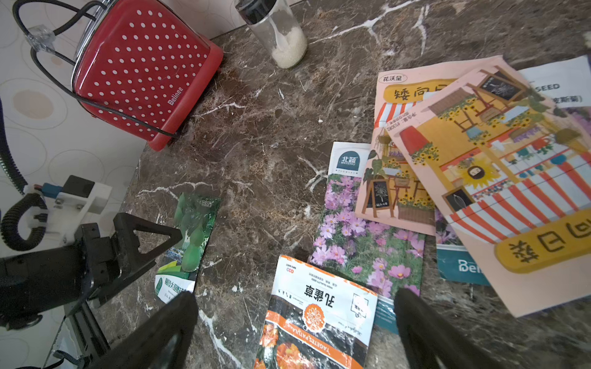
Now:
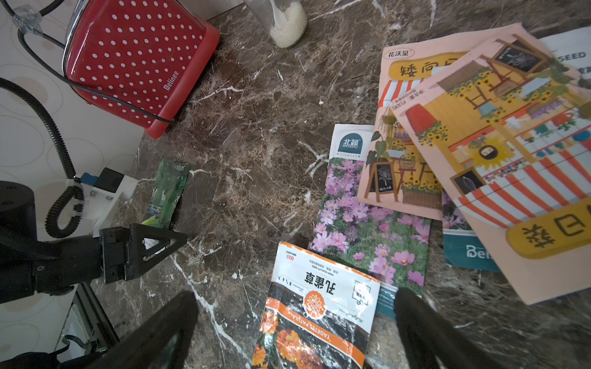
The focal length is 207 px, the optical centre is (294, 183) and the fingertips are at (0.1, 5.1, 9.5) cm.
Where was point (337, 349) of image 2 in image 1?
[336, 362]
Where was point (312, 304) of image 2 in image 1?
[312, 317]
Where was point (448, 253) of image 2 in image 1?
[441, 267]
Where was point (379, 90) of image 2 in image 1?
[375, 112]
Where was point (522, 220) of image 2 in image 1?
[508, 237]
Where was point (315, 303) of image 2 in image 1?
[314, 315]
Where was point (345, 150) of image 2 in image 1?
[344, 167]
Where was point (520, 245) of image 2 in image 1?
[508, 260]
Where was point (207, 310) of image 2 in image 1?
[206, 323]
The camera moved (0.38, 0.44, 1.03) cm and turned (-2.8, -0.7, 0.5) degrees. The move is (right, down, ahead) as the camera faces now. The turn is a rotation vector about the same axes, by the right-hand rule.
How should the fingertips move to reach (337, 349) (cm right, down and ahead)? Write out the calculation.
Same point in image 1: (336, 362)
Lens distortion: small
Without the rotation = (336, 362) rotated by (2.8, 0.7, -0.5) degrees = (338, 345)
Parallax in y = 345 − 349 = -4 px, too small to triangulate
Depth by eye ≈ 19.0 cm
Right of the camera ≈ 3.9 cm
Down from the camera ≈ 14.3 cm
From the fingertips = (right, down, depth) − fingertips = (3.9, 14.3, 19.0) − (0.1, 5.1, 9.5) = (3.8, 9.2, 9.5) cm
Between the fingers? no
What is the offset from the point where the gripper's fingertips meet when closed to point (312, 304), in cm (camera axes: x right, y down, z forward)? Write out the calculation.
Same point in image 1: (312, 317)
Lens distortion: small
Without the rotation = (312, 317) rotated by (2.8, 0.7, -0.5) degrees = (315, 303)
Parallax in x = 315 − 312 = 3 px, too small to triangulate
Depth by eye ≈ 20.8 cm
Right of the camera ≈ 1.9 cm
Down from the camera ≈ 11.4 cm
From the fingertips = (right, down, depth) − fingertips = (1.9, 11.4, 20.8) − (0.1, 5.1, 9.5) = (1.8, 6.3, 11.3) cm
Between the fingers? no
